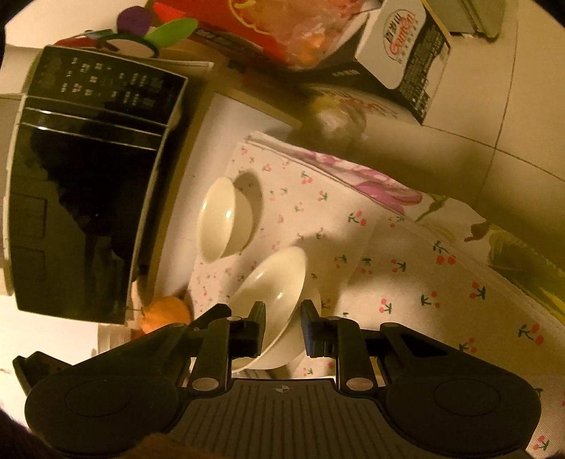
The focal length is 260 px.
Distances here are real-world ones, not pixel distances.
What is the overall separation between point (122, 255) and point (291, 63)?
495 millimetres

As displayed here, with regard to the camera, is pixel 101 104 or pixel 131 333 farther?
pixel 131 333

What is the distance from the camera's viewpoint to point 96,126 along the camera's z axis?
256 millimetres

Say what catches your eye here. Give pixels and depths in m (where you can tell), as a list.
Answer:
- black microwave (88, 177): 0.285 m
- white bowl (275, 282)
- cloth (406, 275): 0.165 m

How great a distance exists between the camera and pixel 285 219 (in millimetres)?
282

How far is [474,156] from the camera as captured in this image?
1.247ft

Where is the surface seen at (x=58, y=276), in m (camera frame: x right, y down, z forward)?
(-0.375, 0.054, 0.319)

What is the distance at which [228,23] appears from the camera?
0.357 metres

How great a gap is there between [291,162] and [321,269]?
126 mm

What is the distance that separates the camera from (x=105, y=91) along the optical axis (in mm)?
247

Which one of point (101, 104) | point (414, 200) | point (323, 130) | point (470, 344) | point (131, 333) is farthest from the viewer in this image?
point (323, 130)

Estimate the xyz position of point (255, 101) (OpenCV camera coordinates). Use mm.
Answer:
(-49, -249, 411)

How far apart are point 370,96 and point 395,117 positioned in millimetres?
95

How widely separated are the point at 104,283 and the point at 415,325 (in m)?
0.451

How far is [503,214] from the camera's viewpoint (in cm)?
33.2

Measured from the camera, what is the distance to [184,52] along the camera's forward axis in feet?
1.099

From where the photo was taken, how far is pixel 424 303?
0.151 m

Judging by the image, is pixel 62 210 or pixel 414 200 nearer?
pixel 414 200
